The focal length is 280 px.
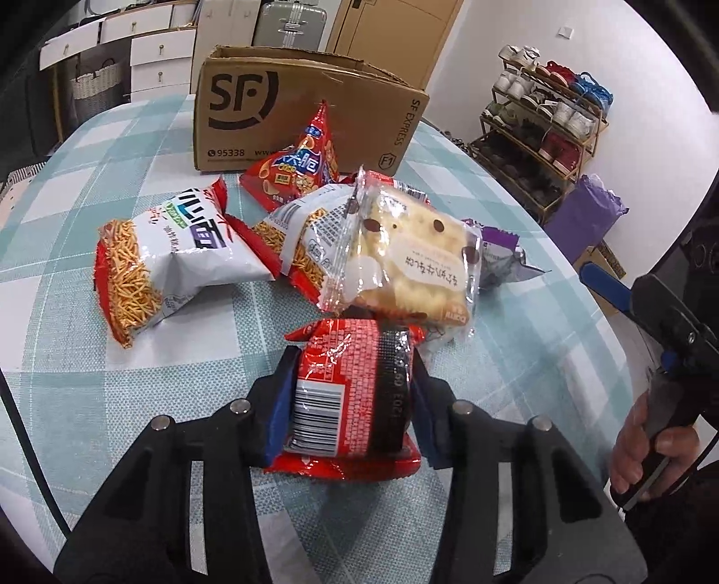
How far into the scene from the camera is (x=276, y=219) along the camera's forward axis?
157 millimetres

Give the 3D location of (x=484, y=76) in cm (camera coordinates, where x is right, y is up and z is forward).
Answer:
(114.5, 179.0, 167.3)

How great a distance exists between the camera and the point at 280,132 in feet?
0.742

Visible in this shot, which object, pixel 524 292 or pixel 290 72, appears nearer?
pixel 290 72

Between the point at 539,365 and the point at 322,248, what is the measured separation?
0.770 feet

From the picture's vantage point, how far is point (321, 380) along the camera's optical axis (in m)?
0.101

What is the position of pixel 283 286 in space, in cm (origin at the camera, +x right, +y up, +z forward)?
(-4.7, -0.2, 18.7)

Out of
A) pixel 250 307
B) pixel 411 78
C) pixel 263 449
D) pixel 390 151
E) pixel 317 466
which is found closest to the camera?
pixel 263 449

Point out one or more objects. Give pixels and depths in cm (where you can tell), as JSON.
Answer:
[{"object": "white noodle-snack bag", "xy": [175, 256]}, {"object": "red chips bag", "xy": [297, 171]}, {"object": "shoe rack", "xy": [548, 121], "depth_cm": 114.2}, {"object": "red-and-black packet", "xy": [355, 395], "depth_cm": 9.9}, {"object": "open SF cardboard box", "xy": [310, 108], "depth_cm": 21.6}, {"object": "clear cracker packet", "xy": [414, 261]}]

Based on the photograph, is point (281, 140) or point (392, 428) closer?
point (392, 428)

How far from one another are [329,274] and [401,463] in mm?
95

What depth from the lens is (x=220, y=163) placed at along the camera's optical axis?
0.757 feet

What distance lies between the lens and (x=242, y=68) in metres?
0.166

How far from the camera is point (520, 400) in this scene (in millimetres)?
188

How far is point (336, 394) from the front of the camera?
9.9 cm

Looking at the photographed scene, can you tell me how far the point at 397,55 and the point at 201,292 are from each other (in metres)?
2.752

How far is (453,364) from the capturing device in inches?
7.71

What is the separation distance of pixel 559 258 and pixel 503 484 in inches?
15.25
